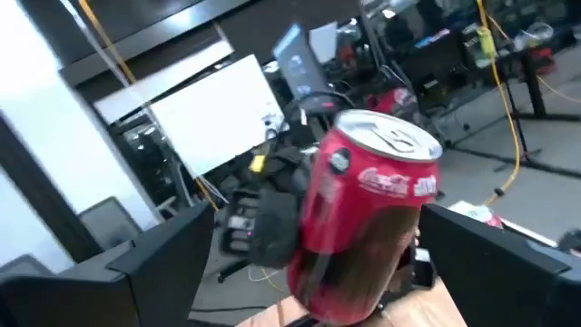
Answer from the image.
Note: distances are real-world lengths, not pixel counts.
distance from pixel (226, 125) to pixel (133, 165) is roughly 3.5 feet
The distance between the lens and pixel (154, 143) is 10.3 feet.
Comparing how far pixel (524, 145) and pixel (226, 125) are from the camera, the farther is pixel (226, 125).
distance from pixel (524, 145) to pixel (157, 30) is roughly 11.7 feet
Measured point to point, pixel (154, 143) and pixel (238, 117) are 3.1 feet apart.
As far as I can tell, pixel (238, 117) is 10.4 feet from the camera.
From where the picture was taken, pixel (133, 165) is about 10.3 feet away.
